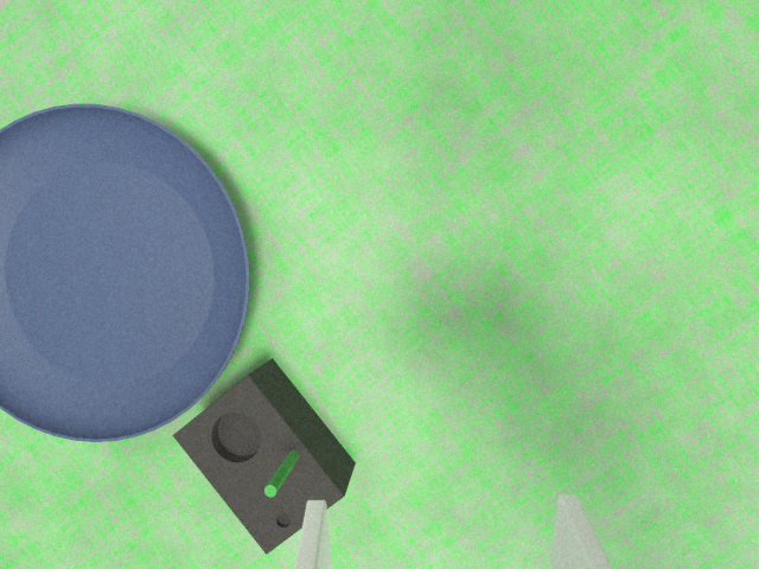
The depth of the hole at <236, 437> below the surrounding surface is 1 centimeter.
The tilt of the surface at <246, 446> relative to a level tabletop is 0 deg.
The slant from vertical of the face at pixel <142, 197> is 90 deg.
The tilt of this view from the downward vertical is 6 deg.
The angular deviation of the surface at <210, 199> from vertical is 63 deg.
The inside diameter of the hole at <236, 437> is 3 centimeters.
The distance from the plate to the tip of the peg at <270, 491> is 4 centimeters.
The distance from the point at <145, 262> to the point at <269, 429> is 14 centimeters.
